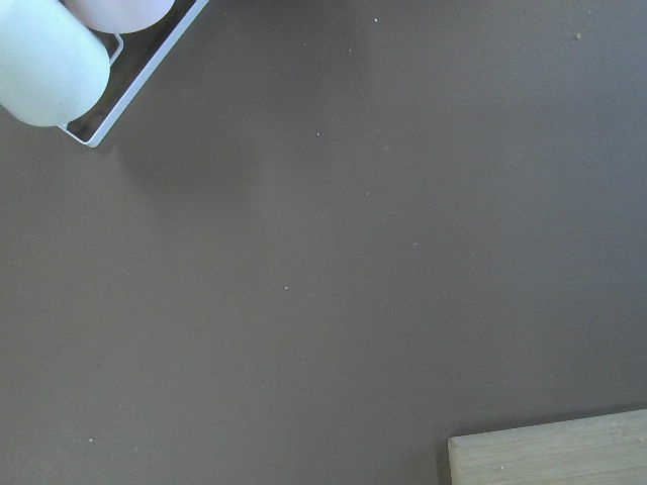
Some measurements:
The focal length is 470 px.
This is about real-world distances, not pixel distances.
Q: Any idea how far the spot at (59, 227) is from the spot at (515, 273)? Reply in plain English.
A: Close to 39.7cm.
Q: Any idea how far the spot at (110, 237) is from the spot at (442, 379)? Reply in plain English.
A: Close to 31.1cm.
Q: Any idea how far the spot at (338, 232) is from the spot at (222, 340)? Reply in plain English.
A: Close to 13.5cm.
Q: The spot at (110, 237) — depth? Reply in plain English.
A: Maybe 40.0cm.
Q: What distance separates the spot at (222, 340) from the camera? Reply in plain English.
A: Around 40.3cm.
